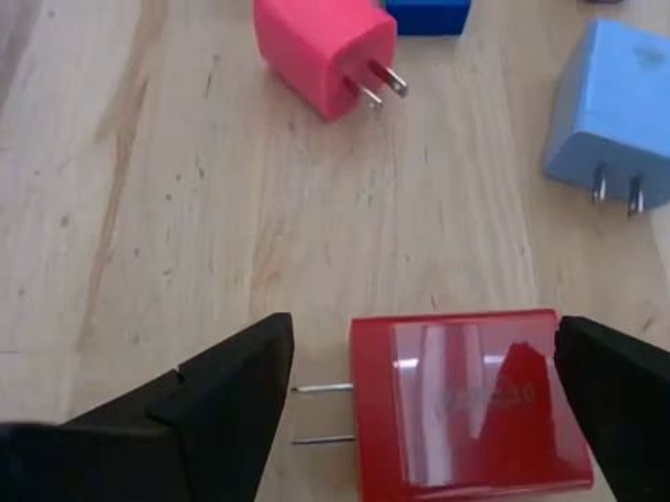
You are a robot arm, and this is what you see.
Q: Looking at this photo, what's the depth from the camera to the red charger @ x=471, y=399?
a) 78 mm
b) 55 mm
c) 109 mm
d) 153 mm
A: c
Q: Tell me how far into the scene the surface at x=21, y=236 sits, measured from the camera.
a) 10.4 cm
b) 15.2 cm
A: b
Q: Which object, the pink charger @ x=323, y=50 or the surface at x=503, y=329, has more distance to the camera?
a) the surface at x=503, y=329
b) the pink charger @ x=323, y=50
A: b
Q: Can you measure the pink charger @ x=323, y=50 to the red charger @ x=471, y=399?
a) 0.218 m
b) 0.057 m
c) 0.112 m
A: c
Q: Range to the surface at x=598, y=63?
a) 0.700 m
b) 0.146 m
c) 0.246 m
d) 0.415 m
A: b
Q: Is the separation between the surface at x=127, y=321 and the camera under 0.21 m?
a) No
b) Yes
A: b
